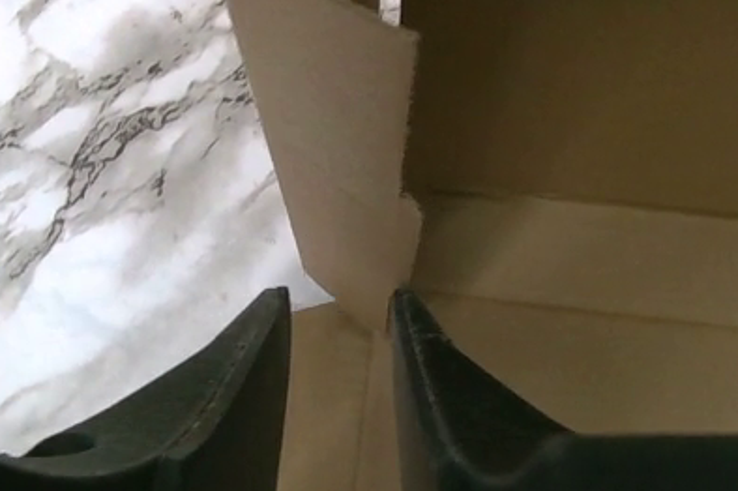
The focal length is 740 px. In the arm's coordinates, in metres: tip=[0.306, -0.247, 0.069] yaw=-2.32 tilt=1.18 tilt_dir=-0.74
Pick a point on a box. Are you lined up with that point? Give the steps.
Box: at (600, 197)
Where the gripper would land if lowered straight down: (349, 339)
Offset right in the picture ≈ 0.066 m
Offset up in the picture ≈ 0.036 m
Picture right, in the arm's axes = (cos(yaw), sin(yaw)) = (cos(-2.32), sin(-2.32)) = (-0.681, -0.732)
Picture up, in the arm's axes = (-sin(yaw), cos(yaw)) = (0.732, -0.681)
Move = offset right × picture right + offset up × picture up = 0.066 × (-0.681, -0.732) + 0.036 × (0.732, -0.681) = (-0.019, -0.073) m
Target = tip + move = (0.306, -0.247) + (-0.019, -0.073) = (0.287, -0.320) m
Length of the move = √((-0.019)² + (-0.073)²) = 0.075 m
Lined up (within 0.02 m)? 0.075 ≥ 0.02, so no
